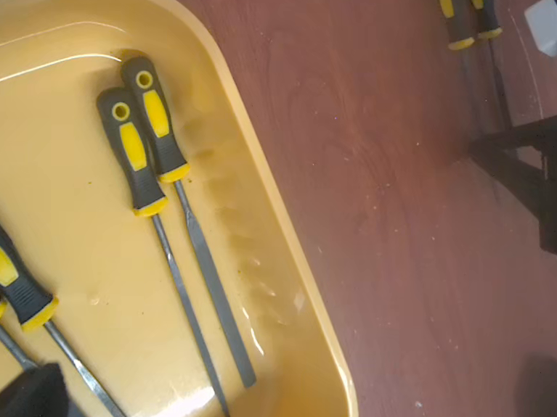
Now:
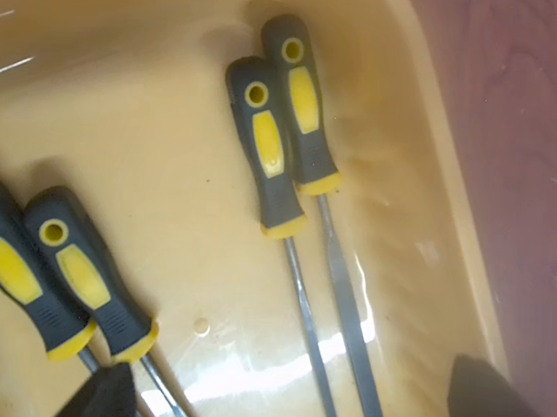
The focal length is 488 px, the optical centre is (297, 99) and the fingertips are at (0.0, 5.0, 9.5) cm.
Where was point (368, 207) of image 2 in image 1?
[213, 187]
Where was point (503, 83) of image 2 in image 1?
[300, 95]
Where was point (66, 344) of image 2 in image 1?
out of view
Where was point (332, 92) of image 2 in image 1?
[177, 107]
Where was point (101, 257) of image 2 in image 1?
[8, 243]
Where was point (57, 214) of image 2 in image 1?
out of view
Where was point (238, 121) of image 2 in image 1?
[108, 133]
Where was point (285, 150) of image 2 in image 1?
[146, 150]
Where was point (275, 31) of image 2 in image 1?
[130, 68]
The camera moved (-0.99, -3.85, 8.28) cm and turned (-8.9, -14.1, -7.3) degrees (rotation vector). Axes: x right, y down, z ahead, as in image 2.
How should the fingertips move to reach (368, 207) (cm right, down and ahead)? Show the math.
In image 1: (213, 187)
Lens distortion: small
Corrected for the turn = (213, 187) rotated by (8.9, 14.1, 7.3) degrees = (329, 106)
Parallax in y = 106 − 207 = -101 px
Pixels from centre = 106 − 99 = 7 px
Depth = (focal length × move down − pixels from centre × move ahead) ÷ parallax = (488 × (-3.85) − 7 × 8.28) ÷ (-101) = (-1878.8 − 57.96) ÷ (-101) = -1936.76 ÷ (-101) = 19.2 cm
Right of the camera ≈ 2.8 cm
Down from the camera ≈ 4.0 cm
From the fingertips = (right, down, depth) − fingertips = (2.8, 4.0, 19.2) − (0.0, 5.0, 9.5) = (2.8, -1.0, 9.7) cm
Between the fingers? no
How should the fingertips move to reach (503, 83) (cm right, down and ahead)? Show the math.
In image 1: (300, 95)
Lens distortion: small
Corrected for the turn = (300, 95) rotated by (8.9, 14.1, 7.3) degrees = (429, 25)
Parallax in x = 429 − 503 = -74 px
Pixels from centre = 429 − 297 = 132 px
Depth = (focal length × move right − pixels from centre × move ahead) ÷ parallax = (488 × (-0.99) − 132 × 8.28) ÷ (-74) = (-483.12 − 1092.96) ÷ (-74) = -1576.08 ÷ (-74) = 21.3 cm
Right of the camera = (x − centre x) × depth ÷ focal length = (503 − 297) × 21.3 ÷ 488 = 9.0 cm
Down from the camera = (y − centre y) × depth ÷ focal length = (83 − 99) × 21.3 ÷ 488 = -0.7 cm
From the fingertips = (right, down, depth) − fingertips = (9.0, -0.7, 21.3) − (0.0, 5.0, 9.5) = (9.0, -5.7, 11.8) cm
Between the fingers? no
